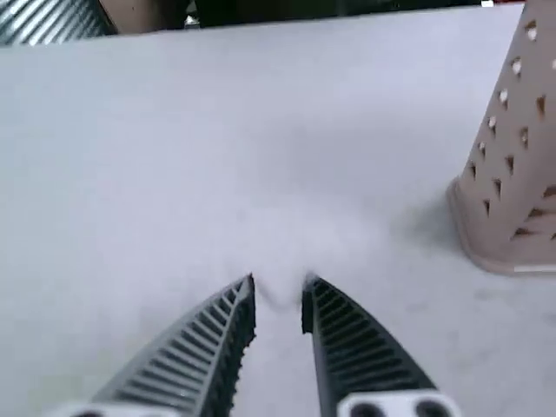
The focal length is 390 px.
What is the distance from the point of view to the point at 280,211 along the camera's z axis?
248 mm

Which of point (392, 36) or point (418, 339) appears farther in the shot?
point (392, 36)

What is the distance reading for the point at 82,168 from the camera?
280mm

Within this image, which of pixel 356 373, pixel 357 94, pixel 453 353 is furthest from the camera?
pixel 357 94

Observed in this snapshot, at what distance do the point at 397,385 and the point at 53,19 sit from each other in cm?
100.2

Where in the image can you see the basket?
[512, 174]

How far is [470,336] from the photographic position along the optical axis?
0.664 feet

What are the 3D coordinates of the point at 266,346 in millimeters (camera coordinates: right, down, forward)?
(-1, 73, 204)

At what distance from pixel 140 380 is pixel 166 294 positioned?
140 millimetres

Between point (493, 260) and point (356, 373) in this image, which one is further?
point (493, 260)

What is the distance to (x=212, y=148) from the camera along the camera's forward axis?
28.0cm

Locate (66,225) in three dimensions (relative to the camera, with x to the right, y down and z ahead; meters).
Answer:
(-0.129, 0.014, 0.252)

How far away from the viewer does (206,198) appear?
257 mm

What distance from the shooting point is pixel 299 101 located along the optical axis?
0.303 m

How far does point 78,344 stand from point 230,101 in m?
0.197

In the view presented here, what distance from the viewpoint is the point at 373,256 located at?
23.1 centimetres

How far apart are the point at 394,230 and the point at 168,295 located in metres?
0.138

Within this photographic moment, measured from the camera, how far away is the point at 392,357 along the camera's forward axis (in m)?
0.095
